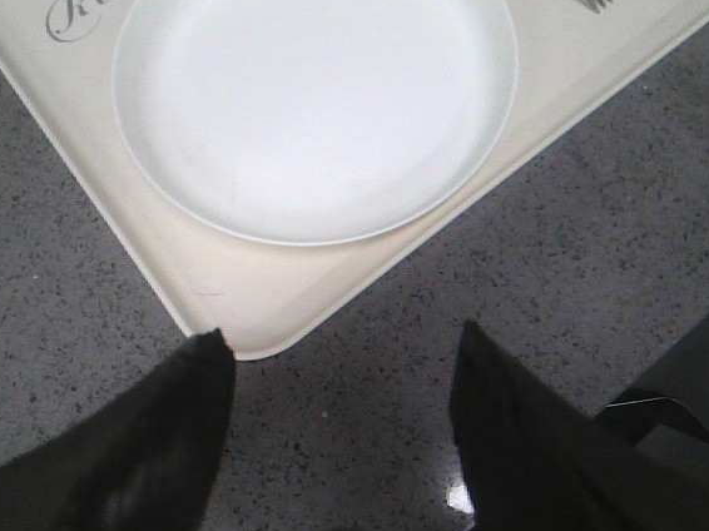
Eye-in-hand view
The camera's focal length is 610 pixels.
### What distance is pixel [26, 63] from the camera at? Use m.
0.309 meters.

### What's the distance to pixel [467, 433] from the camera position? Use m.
0.111 meters.

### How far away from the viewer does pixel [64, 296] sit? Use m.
0.272 meters.

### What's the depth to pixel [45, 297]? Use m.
0.272 meters.

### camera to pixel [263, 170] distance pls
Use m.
0.282 meters.

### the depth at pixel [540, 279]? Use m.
0.263 meters.

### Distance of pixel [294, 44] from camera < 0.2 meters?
Nope.

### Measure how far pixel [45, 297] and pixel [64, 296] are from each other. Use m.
0.008 meters.

